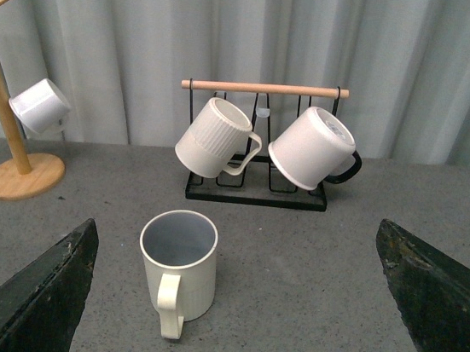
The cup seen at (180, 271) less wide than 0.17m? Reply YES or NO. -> YES.
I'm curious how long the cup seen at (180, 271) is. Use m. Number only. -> 0.121
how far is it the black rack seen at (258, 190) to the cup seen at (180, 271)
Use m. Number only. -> 0.283
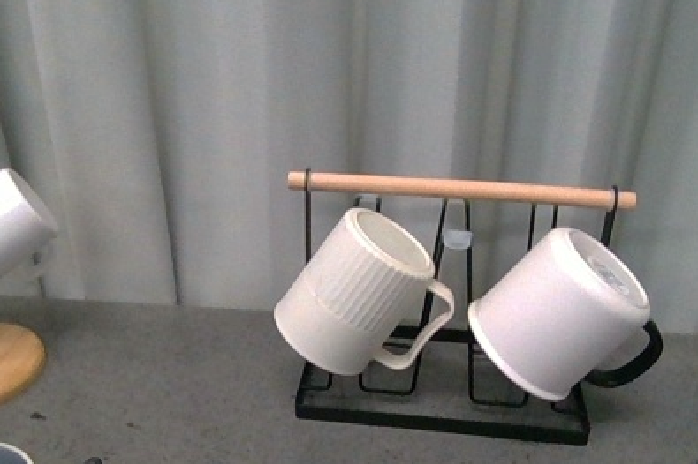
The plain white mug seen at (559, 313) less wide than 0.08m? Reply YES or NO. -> NO.
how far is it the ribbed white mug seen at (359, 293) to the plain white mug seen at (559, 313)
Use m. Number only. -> 0.129
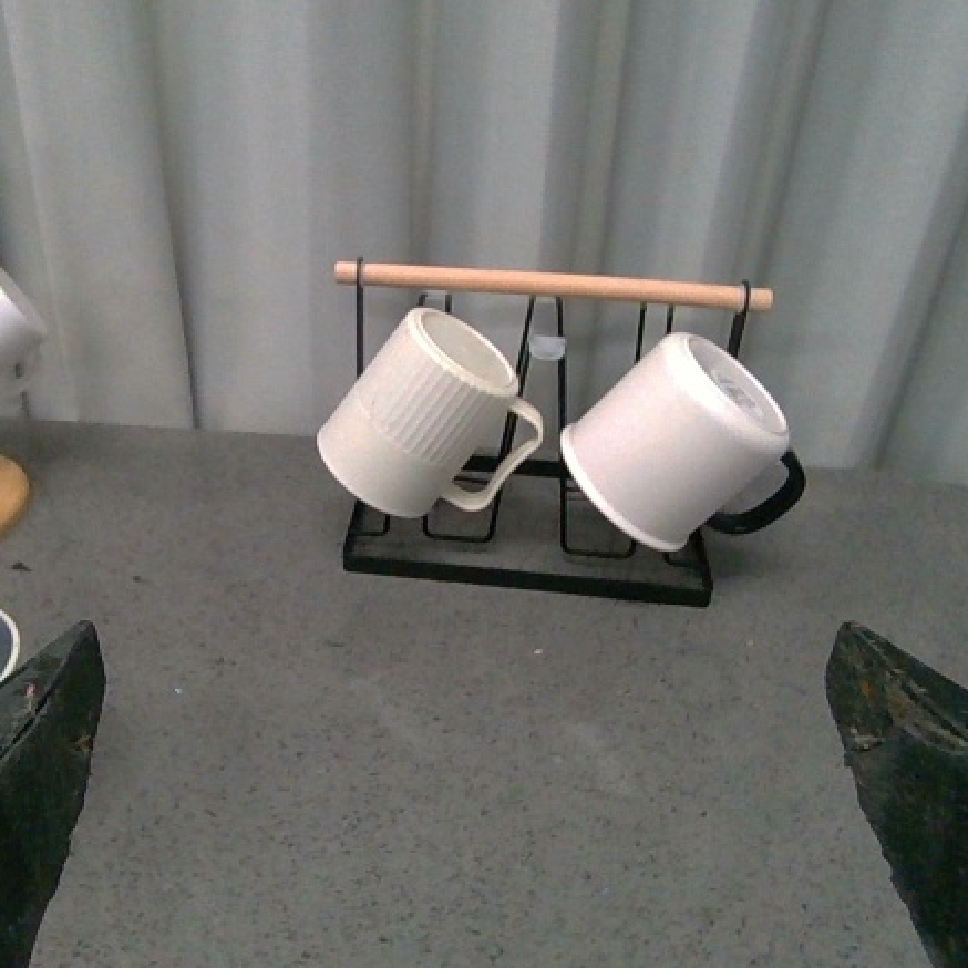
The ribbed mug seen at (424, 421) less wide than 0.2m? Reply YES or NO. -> YES.
